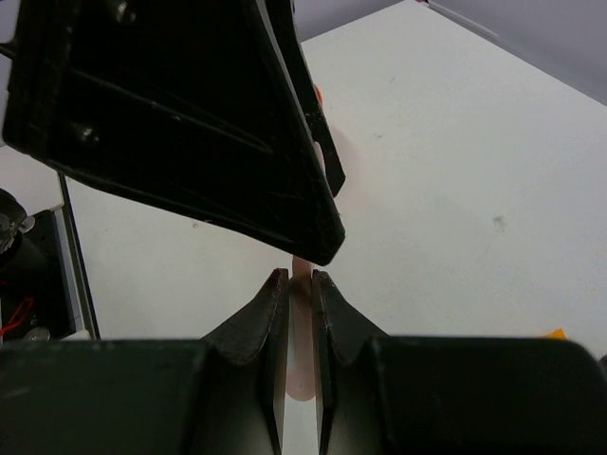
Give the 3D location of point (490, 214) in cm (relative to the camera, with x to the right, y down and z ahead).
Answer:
(21.6, -1.3, 42.2)

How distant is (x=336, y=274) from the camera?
1.311 feet

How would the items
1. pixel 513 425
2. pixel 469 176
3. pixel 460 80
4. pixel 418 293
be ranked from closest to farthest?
pixel 513 425
pixel 418 293
pixel 469 176
pixel 460 80

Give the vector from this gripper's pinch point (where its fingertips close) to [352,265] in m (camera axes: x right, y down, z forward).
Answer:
(0.056, 0.022, 0.255)

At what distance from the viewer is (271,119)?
97 millimetres

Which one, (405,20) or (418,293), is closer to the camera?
(418,293)

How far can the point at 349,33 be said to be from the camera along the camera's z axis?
67.8 centimetres

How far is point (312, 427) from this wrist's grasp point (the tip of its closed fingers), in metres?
0.226

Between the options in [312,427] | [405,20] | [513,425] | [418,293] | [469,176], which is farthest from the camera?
[405,20]

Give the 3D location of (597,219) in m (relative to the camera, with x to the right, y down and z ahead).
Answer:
(0.324, -0.007, 0.403)

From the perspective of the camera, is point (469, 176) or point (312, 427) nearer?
point (312, 427)

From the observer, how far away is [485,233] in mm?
408

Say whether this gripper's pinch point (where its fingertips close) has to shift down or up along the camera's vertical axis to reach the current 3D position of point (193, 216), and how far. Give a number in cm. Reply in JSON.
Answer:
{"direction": "up", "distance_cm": 2.3}

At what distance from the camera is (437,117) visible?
524 millimetres

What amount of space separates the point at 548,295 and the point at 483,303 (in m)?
0.064

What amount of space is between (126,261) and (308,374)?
0.355 meters

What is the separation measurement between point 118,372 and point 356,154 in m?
0.487

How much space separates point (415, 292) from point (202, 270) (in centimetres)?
23.1

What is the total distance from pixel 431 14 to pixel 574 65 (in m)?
0.261

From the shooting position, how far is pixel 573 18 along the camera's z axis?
537 millimetres

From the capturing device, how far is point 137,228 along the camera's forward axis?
0.466 metres

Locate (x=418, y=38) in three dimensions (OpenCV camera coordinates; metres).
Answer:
(0.206, -0.327, 0.645)

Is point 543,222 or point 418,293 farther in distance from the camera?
point 543,222

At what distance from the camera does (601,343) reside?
1.083 feet

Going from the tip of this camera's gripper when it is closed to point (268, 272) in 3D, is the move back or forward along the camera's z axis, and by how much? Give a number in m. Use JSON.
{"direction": "forward", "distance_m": 0.261}

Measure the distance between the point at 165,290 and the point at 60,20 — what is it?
366mm

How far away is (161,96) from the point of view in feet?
0.303
